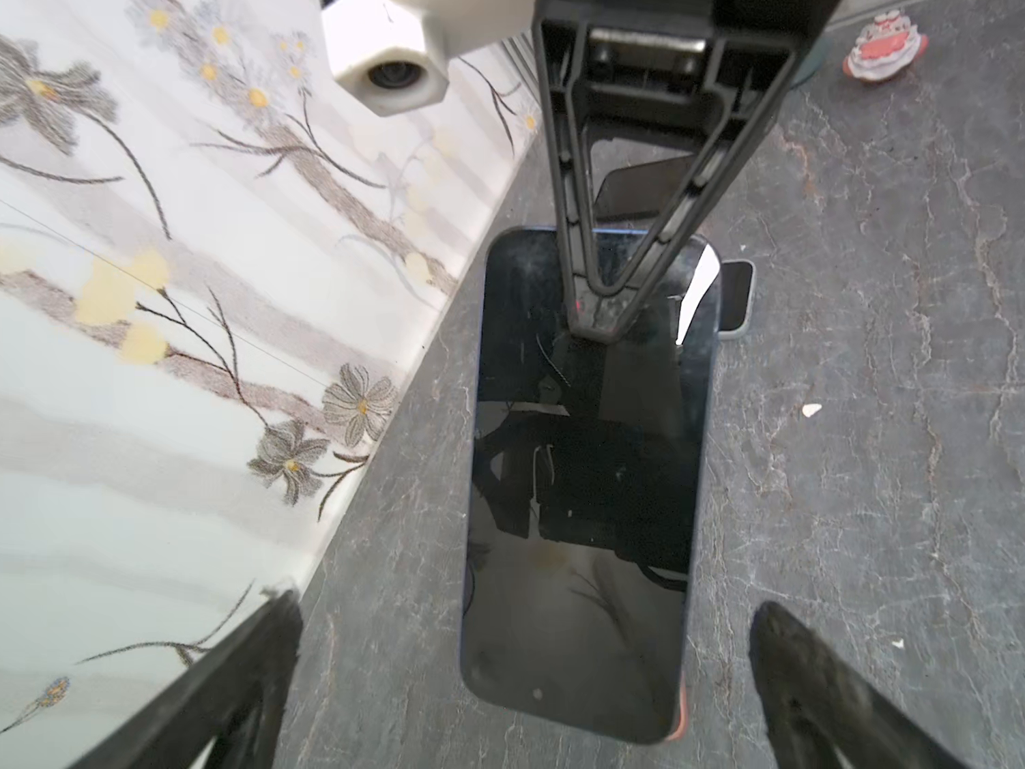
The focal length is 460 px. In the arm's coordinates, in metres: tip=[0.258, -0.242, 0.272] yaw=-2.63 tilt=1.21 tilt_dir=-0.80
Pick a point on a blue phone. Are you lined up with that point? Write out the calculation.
Blue phone: at (588, 481)
Going straight down, the gripper lands at: (637, 653)
Offset right in the picture: about 0.002 m
Offset up in the picture: about 0.039 m
Picture right, in the arm's axes = (cos(yaw), sin(yaw)) = (cos(-2.63), sin(-2.63)) = (-0.872, -0.490)
Picture up, in the arm's axes = (-sin(yaw), cos(yaw)) = (0.490, -0.872)
Move = offset right * picture right + offset up * picture up = 0.002 * (-0.872, -0.490) + 0.039 * (0.490, -0.872) = (0.017, -0.035) m
Target = tip + move = (0.258, -0.242) + (0.017, -0.035) = (0.275, -0.277) m
Length of the move = sqrt(0.017^2 + (-0.035)^2) = 0.039 m
Lined up (within 0.02 m)? 0.039 >= 0.02, so no
